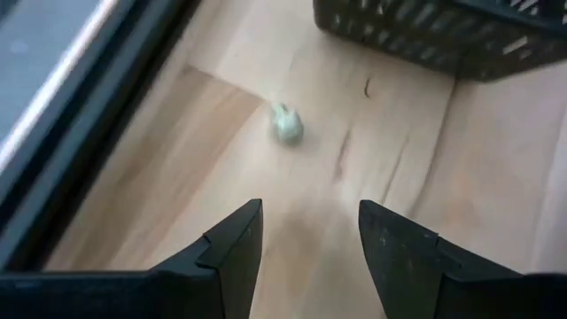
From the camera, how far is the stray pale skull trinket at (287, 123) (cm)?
roughly 12.6 cm
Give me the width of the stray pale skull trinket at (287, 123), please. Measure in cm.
roughly 1.4 cm
